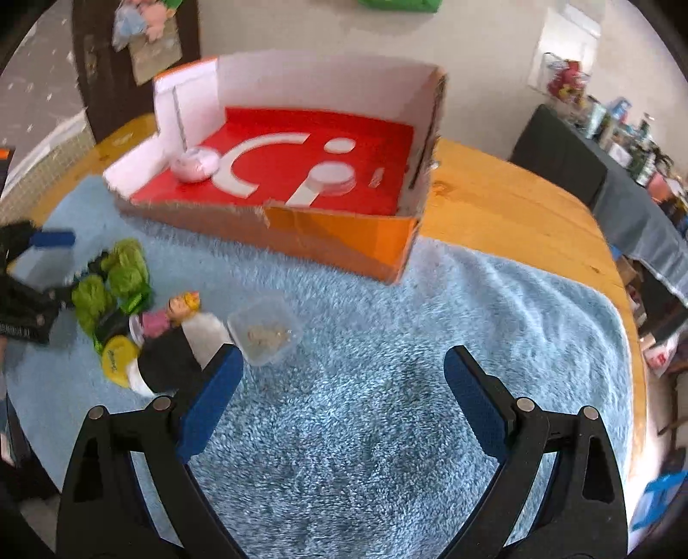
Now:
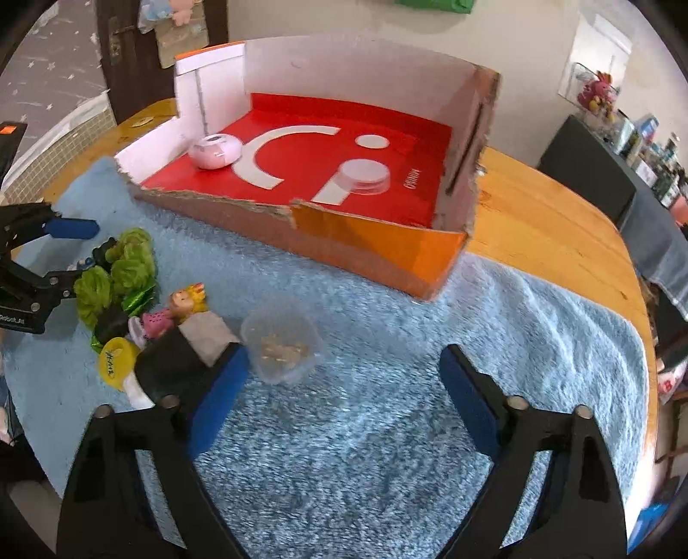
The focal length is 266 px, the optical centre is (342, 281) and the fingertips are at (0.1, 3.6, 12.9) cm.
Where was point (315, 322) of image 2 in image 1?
[293, 309]
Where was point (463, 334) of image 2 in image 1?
[428, 311]
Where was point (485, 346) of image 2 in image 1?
[451, 320]
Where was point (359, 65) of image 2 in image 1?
[323, 74]
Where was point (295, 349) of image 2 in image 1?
[276, 333]
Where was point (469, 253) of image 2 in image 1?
[432, 239]
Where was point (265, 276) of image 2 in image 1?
[247, 273]
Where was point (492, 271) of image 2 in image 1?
[455, 255]
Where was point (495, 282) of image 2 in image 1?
[458, 264]
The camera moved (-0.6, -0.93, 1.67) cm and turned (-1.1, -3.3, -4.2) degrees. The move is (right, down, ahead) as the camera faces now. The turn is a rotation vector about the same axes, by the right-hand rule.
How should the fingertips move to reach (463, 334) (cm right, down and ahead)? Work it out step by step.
In image 1: (428, 311)
Lens distortion: too large to triangulate
Depth by eye ≈ 11.9 cm
Right of the camera ≈ 6.0 cm
Down from the camera ≈ 2.6 cm
From the fingertips = (right, down, depth) − fingertips = (6.0, 2.6, 11.9) − (0.1, 3.6, 12.9) = (5.9, -1.0, -1.0) cm
Between the fingers? no
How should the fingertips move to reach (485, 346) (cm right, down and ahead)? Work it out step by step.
In image 1: (451, 320)
Lens distortion: too large to triangulate
Depth by eye ≈ 11.3 cm
Right of the camera ≈ 7.0 cm
Down from the camera ≈ 3.2 cm
From the fingertips = (right, down, depth) − fingertips = (7.0, 3.2, 11.3) − (0.1, 3.6, 12.9) = (6.9, -0.4, -1.6) cm
Between the fingers? no
